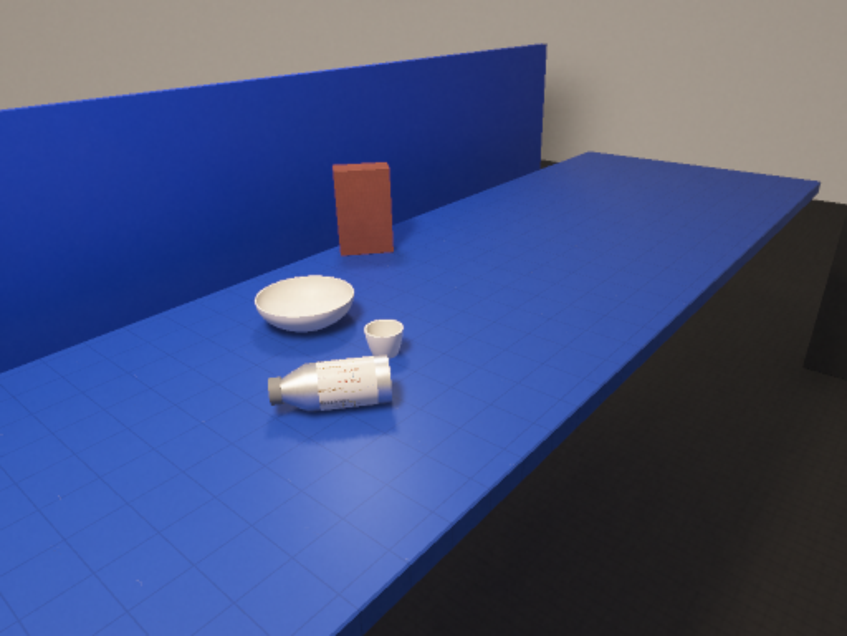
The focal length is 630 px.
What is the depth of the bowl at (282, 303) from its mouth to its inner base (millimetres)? approximately 37 mm
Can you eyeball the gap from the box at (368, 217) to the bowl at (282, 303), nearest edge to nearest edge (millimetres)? approximately 188 mm
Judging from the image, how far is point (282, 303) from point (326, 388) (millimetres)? approximately 285 mm
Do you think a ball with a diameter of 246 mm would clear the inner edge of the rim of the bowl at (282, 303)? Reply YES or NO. NO
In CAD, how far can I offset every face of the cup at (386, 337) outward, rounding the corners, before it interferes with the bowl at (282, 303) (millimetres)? approximately 56 mm
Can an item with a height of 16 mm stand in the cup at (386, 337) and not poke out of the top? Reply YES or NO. YES
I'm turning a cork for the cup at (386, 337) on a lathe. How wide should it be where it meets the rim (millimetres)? approximately 45 mm
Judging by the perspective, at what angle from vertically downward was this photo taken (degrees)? approximately 63 deg
